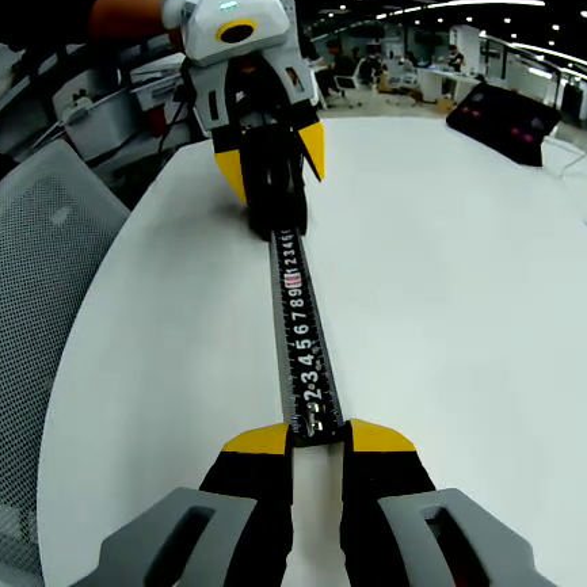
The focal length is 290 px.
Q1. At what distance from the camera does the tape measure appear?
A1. Roughly 12.3 centimetres from the viewpoint.

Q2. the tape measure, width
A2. I'd put it at 2.6 centimetres.

